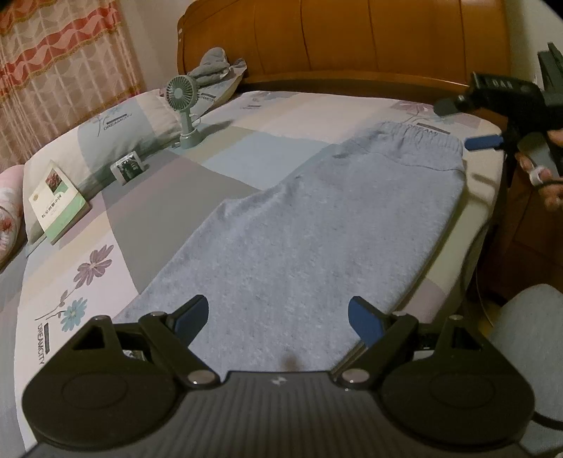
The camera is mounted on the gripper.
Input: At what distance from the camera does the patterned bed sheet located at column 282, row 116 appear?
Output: Depth: 66.0 cm.
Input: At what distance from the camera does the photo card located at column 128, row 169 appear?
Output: Depth: 62.1 cm.
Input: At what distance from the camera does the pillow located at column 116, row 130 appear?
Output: Depth: 66.9 cm.
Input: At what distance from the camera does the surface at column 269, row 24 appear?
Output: Depth: 74.1 cm.
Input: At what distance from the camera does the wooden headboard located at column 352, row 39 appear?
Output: Depth: 57.5 cm.
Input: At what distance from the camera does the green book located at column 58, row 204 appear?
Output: Depth: 56.9 cm.
